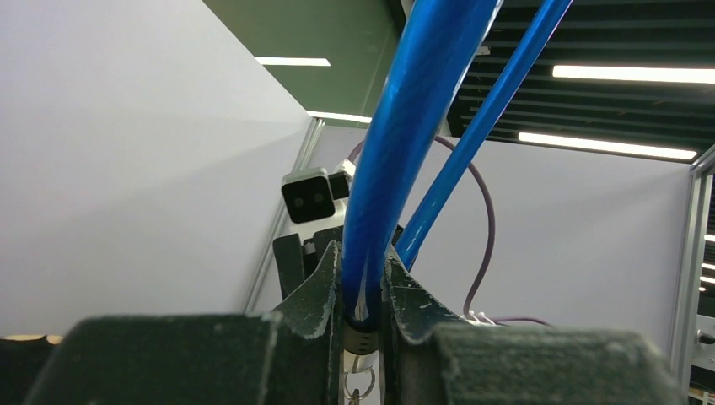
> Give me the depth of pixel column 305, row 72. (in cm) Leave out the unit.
257.6
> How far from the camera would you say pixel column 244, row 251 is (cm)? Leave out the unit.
106.8
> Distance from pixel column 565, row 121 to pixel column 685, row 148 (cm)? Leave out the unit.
79.8
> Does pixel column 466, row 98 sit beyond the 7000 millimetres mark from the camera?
No
